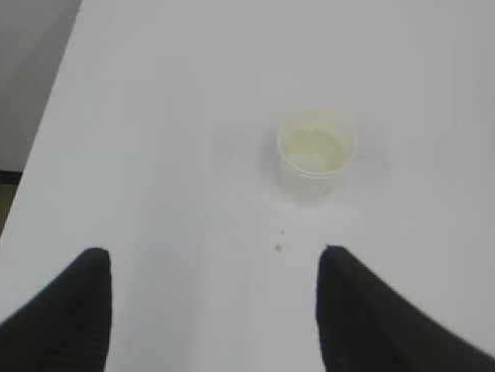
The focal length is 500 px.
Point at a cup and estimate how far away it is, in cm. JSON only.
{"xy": [316, 140], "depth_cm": 50.3}
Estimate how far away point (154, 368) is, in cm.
44.3
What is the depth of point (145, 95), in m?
0.61
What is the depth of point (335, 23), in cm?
65.3
